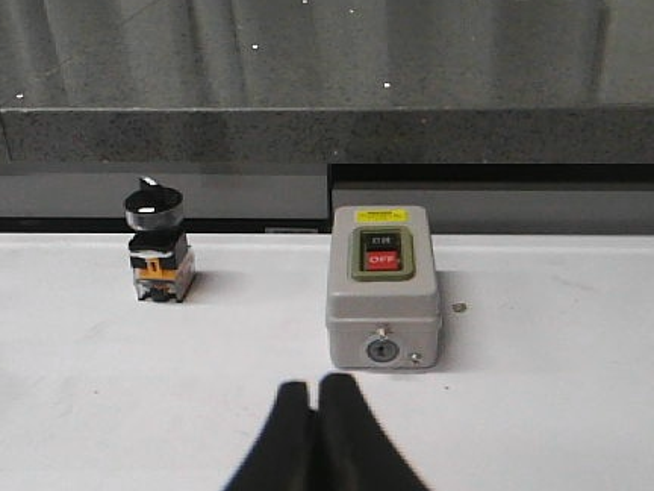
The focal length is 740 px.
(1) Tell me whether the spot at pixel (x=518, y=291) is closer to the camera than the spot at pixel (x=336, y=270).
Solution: No.
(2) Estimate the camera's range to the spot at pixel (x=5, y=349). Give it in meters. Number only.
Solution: 0.423
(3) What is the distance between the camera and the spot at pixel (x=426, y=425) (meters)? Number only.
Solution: 0.360
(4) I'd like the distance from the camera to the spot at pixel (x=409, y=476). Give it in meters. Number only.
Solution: 0.084
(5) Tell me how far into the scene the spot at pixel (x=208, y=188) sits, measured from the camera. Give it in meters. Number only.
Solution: 0.525
